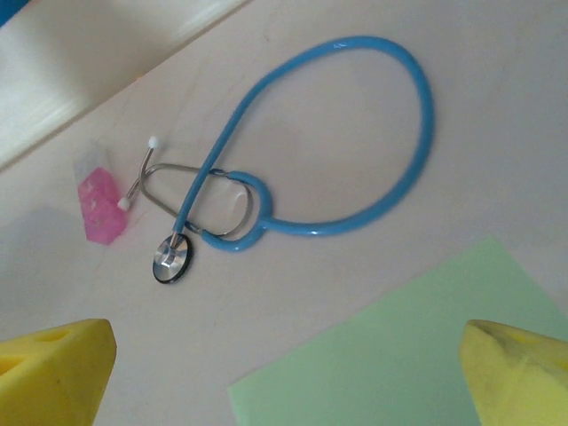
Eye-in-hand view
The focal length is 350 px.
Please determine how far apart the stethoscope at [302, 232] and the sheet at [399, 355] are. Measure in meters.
0.101

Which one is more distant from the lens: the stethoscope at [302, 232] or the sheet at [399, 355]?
stethoscope

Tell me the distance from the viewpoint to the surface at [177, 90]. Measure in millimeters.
407

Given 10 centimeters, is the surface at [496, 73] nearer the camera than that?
No.

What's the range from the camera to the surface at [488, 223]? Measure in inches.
7.9

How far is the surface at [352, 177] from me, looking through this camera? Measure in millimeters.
254

